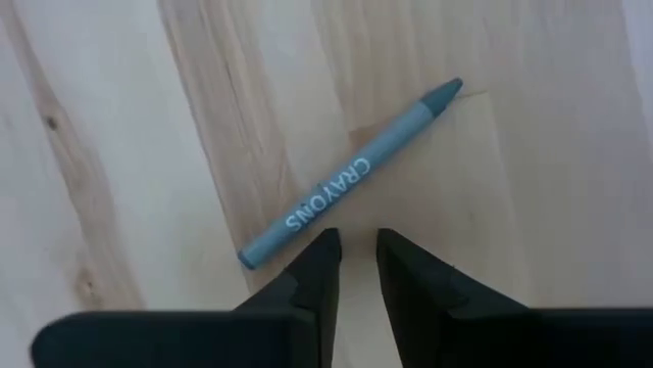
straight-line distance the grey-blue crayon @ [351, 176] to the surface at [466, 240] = 4.2 centimeters
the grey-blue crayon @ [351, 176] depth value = 9.5 centimeters
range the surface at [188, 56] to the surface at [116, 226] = 5.7 centimeters
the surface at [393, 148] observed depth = 9.6 centimeters
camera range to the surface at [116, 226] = 10.4 centimeters
